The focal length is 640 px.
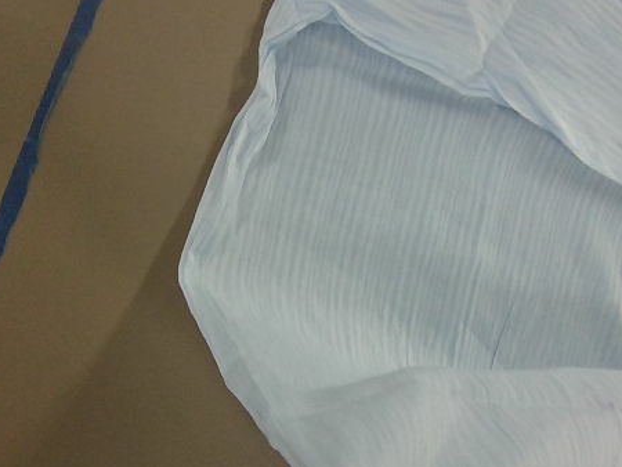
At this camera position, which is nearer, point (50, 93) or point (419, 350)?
point (50, 93)

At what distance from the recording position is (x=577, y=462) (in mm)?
266

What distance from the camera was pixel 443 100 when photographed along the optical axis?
36.6cm

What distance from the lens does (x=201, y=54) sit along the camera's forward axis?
13.16 inches

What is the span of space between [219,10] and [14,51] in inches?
4.10

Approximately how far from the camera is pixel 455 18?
364mm

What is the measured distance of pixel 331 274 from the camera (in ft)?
1.140

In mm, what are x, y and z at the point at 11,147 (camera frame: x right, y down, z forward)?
(-146, -42, 310)

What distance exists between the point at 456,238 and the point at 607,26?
0.531 ft

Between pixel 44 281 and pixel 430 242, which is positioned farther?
pixel 430 242

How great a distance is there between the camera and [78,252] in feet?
1.037

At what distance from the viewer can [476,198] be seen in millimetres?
370

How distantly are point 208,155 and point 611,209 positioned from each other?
0.796 ft

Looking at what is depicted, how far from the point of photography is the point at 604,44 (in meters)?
0.392

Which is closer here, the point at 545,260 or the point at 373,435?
the point at 373,435

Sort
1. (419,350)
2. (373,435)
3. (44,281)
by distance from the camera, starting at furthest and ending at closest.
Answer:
(419,350), (44,281), (373,435)

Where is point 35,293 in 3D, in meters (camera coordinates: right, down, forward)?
(-0.135, 0.029, 0.311)

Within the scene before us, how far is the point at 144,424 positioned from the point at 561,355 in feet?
0.786

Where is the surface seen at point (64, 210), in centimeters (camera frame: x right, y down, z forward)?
(-12.2, -1.1, 31.5)

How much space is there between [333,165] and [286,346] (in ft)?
0.329

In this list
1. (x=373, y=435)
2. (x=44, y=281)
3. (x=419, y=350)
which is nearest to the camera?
(x=373, y=435)

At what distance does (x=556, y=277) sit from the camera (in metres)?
0.381

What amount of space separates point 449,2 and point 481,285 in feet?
0.529
